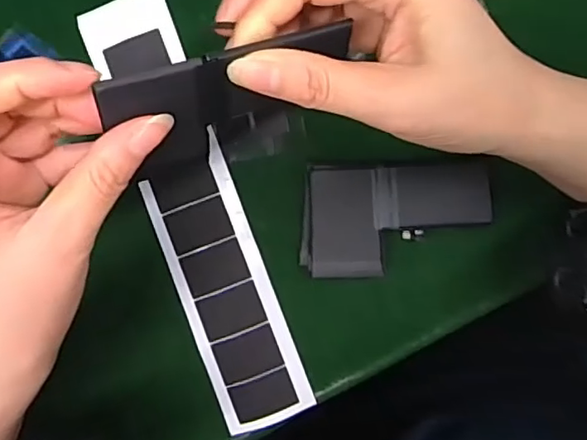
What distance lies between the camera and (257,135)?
31.8cm

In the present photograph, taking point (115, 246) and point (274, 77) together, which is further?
point (115, 246)

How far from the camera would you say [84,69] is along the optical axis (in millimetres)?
178

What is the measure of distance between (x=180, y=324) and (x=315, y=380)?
80 mm

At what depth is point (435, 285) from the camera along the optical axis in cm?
32.3

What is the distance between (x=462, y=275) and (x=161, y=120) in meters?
0.196

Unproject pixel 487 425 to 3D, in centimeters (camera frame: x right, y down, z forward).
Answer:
(12.7, 13.4, 40.2)

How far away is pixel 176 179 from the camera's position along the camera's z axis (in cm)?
31.9

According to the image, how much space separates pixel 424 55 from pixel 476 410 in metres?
0.290

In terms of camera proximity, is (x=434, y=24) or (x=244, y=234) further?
(x=244, y=234)

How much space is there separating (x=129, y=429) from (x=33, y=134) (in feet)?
0.645

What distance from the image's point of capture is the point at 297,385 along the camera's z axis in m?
0.325

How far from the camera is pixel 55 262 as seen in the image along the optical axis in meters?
0.195

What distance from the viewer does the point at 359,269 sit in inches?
12.28

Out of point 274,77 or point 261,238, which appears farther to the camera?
point 261,238

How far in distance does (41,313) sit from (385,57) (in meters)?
0.149

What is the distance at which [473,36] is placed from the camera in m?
0.193

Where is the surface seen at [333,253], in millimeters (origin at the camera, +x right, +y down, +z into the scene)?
(21, 17, 312)

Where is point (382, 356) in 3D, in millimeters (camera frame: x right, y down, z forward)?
(48, 74, 329)

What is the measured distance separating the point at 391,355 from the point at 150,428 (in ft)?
0.462

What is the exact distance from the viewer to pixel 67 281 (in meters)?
0.200
